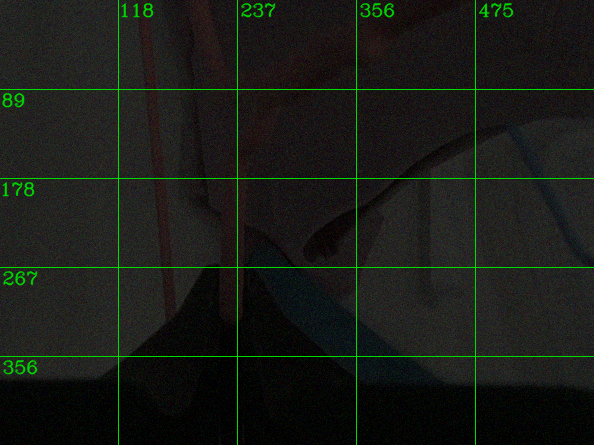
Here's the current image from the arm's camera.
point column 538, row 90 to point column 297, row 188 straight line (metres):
0.179
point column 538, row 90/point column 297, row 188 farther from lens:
point column 297, row 188
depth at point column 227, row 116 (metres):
0.435
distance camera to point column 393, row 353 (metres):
0.502
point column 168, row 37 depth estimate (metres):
0.526
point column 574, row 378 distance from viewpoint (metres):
0.546
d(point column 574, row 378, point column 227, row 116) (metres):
0.393
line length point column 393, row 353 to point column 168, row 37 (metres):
0.351
